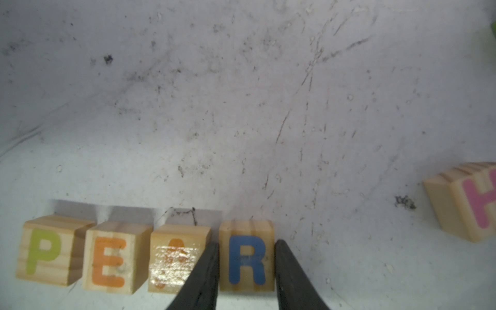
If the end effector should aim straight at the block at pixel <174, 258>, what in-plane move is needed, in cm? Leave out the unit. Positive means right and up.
[-3.8, -0.1]
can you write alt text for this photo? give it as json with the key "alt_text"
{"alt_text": "a robot gripper over a row of wooden letter blocks on a scuffed pale surface, with another block off to the right"}
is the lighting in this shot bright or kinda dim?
kinda dim
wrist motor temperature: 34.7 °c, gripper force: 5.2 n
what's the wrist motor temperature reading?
34.7 °c
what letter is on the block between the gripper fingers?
a blue r
